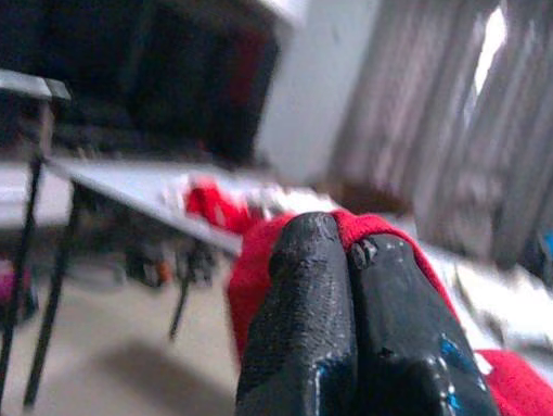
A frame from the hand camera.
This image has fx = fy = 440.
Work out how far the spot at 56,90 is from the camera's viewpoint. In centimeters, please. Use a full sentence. The camera is separated from the spot at 56,90 by 100.8 centimetres.
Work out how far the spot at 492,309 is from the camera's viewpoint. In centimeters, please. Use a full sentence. The camera is separated from the spot at 492,309 by 84.8 centimetres.
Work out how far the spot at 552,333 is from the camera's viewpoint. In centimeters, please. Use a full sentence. The camera is separated from the spot at 552,333 by 73.9 centimetres.
